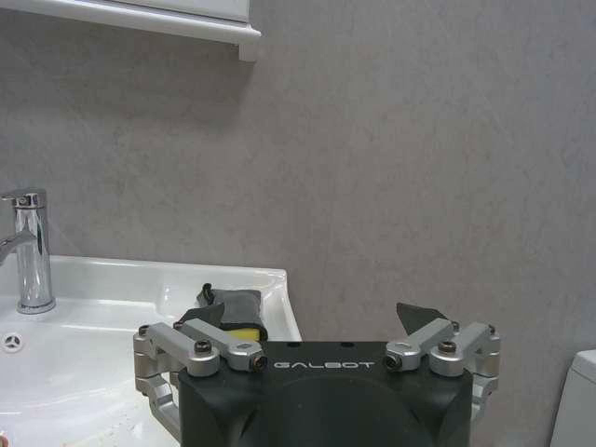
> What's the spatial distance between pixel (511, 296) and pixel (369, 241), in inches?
~14.0 inches
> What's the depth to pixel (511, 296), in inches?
~30.5 inches
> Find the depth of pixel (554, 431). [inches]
~33.1 inches
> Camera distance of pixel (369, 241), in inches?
~27.7 inches
